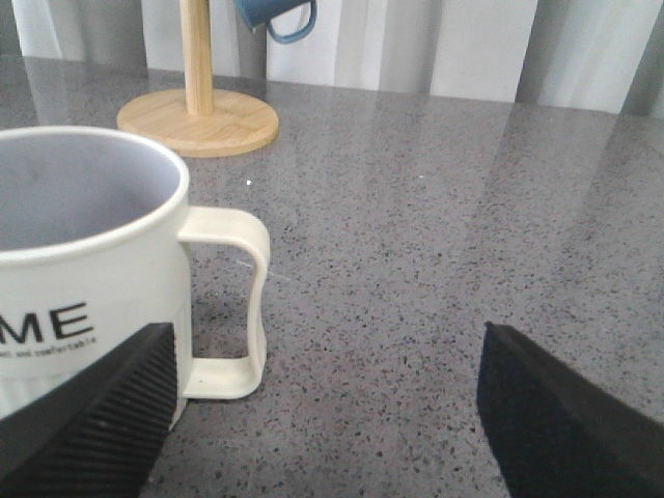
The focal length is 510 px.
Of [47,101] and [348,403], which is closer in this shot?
[348,403]

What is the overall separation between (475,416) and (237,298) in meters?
0.13

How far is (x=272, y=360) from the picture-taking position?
0.23m

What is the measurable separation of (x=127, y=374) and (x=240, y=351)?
14.5 cm

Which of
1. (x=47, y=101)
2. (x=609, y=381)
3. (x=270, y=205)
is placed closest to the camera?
(x=609, y=381)

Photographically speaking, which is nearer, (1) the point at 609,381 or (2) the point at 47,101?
(1) the point at 609,381

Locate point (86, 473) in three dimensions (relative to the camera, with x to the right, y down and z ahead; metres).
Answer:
(-0.036, 0.034, 0.074)

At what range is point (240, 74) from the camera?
565 millimetres

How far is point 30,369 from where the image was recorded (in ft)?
0.45

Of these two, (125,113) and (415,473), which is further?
(125,113)

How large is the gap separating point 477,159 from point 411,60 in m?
0.19

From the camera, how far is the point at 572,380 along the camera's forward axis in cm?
9.1

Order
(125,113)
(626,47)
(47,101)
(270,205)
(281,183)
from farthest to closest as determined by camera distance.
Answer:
(626,47), (47,101), (125,113), (281,183), (270,205)

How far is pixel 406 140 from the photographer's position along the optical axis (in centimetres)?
45.3

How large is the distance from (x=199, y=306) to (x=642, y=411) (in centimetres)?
20.6

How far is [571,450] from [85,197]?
0.18 m

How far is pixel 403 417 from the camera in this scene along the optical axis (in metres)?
0.21

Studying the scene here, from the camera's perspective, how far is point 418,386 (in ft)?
0.72

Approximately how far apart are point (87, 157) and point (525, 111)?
474 mm

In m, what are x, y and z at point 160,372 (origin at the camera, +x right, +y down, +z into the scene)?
(-0.035, 0.027, 0.102)

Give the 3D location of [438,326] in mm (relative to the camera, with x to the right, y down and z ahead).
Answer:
(51, 44, 255)

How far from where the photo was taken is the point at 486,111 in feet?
1.75

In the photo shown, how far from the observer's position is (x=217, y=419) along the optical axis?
199mm
